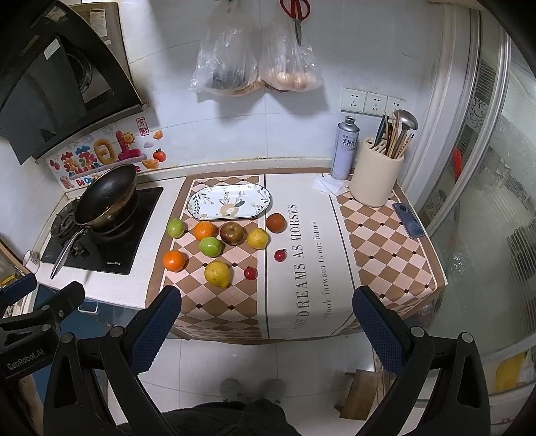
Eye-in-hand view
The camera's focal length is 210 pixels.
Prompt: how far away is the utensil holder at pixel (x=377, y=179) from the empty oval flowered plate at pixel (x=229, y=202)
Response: 486 mm

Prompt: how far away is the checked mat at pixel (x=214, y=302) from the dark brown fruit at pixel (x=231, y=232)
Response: 186 mm

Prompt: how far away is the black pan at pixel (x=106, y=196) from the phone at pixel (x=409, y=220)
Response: 1159 mm

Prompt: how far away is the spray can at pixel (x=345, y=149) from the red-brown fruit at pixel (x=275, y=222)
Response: 361 mm

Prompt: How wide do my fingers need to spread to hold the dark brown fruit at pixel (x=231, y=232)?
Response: 73 mm

